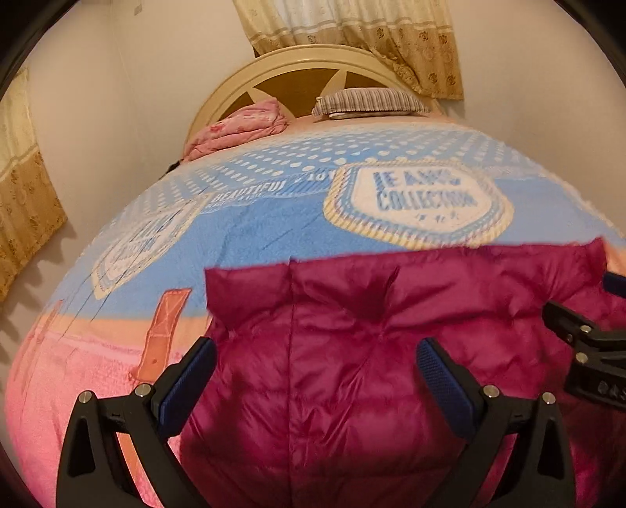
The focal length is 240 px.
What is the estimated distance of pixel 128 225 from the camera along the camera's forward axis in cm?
54.5

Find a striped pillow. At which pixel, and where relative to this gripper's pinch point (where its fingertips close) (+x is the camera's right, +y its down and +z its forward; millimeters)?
(372, 102), offset (303, -926, 904)

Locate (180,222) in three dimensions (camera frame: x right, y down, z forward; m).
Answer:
(-0.273, -0.094, 0.427)

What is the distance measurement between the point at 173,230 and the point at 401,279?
1.418ft

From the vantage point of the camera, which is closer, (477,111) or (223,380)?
(223,380)

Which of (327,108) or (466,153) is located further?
(327,108)

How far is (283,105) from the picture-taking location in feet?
4.33

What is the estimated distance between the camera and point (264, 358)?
0.417 ft

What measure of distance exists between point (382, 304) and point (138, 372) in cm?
24.6

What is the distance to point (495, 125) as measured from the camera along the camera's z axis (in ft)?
4.02

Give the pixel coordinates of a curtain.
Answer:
(391, 35)

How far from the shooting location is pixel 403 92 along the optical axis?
100.7 cm

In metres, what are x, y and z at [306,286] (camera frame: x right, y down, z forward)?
(-0.006, 0.011, 0.147)

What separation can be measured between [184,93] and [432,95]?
1768 millimetres

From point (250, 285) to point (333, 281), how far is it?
5.3cm

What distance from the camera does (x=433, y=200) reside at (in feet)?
1.08

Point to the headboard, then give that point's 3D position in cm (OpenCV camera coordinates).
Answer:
(297, 66), at (-11.7, -130.2, 113.3)

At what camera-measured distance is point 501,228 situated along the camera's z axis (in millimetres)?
256

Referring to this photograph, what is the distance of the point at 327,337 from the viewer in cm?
13.4

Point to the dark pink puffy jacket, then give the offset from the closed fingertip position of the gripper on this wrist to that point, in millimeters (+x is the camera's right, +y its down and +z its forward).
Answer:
(352, 332), offset (22, 2, 7)

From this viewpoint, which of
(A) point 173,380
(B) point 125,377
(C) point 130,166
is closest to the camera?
(A) point 173,380
